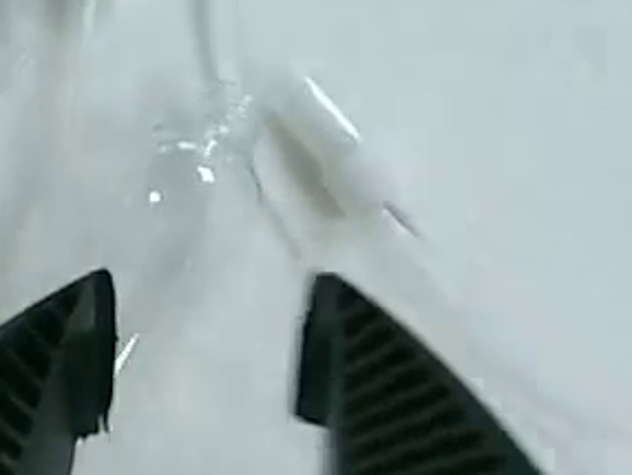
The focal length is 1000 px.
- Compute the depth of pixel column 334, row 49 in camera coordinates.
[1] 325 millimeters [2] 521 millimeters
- 1
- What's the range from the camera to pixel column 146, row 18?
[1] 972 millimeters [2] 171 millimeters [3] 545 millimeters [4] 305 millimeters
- 4
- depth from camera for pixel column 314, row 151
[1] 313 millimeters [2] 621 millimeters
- 1
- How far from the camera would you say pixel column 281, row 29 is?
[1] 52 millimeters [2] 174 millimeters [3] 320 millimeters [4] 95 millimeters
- 3
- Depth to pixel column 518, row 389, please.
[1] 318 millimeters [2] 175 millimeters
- 1
